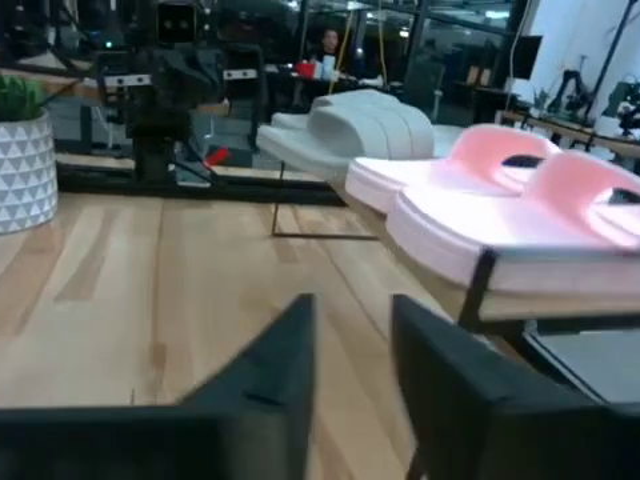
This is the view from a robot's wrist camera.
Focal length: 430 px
Can you tell me whether the pink slides at (552, 212) or the point at (615, 390) is closer to the camera? Use a full sentence. -> When the pink slides at (552, 212) and the point at (615, 390) are compared by distance to the camera, the closer is the pink slides at (552, 212).
Let me know the depth of the point at (428, 74). In cm, please. Use a full sentence. -> Looking through the camera, the point at (428, 74) is about 417.1 centimetres away.
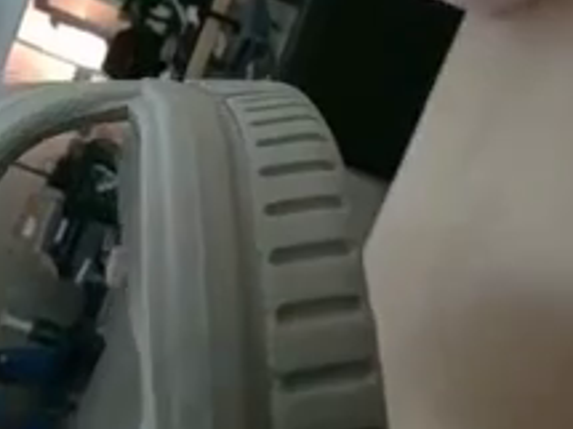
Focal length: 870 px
Can you tell me whether the point at (225, 177) or the point at (547, 302) is closer to the camera? Use a full sentence. -> When the point at (225, 177) and the point at (547, 302) are compared by distance to the camera, the closer is the point at (225, 177).
Let me know the depth of the point at (70, 249). In cm, please. Use a full sentence. -> Looking through the camera, the point at (70, 249) is about 306.1 centimetres away.
